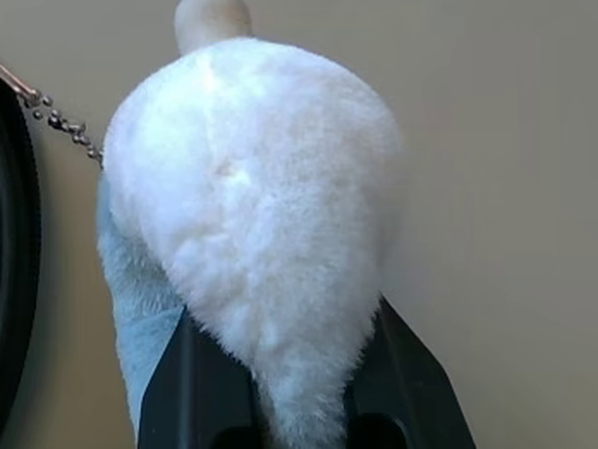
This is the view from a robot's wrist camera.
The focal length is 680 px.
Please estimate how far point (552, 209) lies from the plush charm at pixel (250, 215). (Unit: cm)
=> about 15.6 cm
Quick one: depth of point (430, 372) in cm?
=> about 9.9 cm
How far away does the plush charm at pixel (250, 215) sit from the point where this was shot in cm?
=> about 10.1 cm
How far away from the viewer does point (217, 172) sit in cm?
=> about 10.5 cm
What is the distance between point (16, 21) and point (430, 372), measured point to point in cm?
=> about 15.0 cm
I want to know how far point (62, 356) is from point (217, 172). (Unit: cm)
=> about 9.0 cm
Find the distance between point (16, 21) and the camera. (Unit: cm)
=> about 18.4 cm
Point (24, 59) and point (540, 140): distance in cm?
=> about 16.5 cm
